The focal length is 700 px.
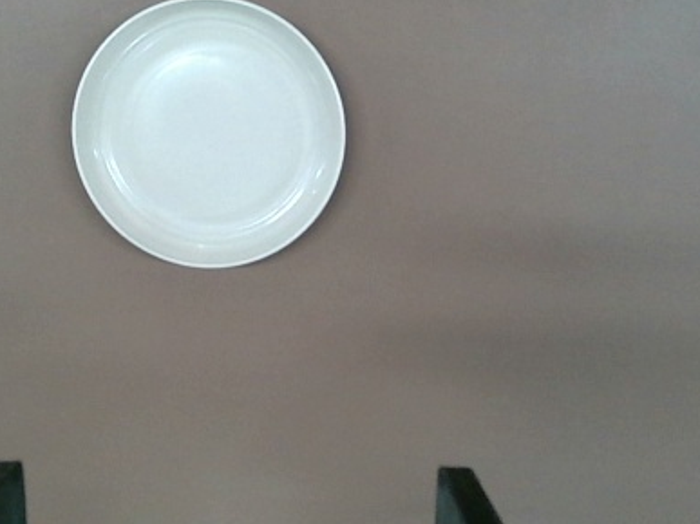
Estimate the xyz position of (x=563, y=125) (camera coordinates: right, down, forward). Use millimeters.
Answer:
(161, -104, 544)

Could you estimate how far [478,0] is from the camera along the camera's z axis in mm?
513

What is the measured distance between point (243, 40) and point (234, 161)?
90 mm

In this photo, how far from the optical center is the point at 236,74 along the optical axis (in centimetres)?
50.6

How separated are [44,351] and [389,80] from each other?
0.352 metres

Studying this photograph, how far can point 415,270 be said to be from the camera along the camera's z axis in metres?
0.563

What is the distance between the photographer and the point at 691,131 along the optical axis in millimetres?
553

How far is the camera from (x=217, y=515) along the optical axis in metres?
0.608

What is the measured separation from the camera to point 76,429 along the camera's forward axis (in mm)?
577

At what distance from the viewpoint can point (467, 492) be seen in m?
0.137

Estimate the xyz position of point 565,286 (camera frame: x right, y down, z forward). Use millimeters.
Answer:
(170, 19, 577)

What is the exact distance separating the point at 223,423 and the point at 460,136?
30.3cm

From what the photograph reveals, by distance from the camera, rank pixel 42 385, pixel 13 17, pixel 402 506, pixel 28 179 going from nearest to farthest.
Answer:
pixel 13 17, pixel 28 179, pixel 42 385, pixel 402 506

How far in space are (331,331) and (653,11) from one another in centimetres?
34.2

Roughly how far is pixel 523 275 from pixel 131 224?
1.016 ft

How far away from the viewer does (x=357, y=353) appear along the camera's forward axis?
57.8cm

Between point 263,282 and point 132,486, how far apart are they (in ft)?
0.709

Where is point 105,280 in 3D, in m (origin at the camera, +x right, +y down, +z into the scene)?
(-0.195, 0.015, 0.546)

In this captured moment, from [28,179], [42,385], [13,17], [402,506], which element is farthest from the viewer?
[402,506]

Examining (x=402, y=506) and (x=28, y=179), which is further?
(x=402, y=506)

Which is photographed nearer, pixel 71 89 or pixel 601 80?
pixel 71 89

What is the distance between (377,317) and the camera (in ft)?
1.872

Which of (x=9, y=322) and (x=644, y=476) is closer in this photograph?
(x=9, y=322)
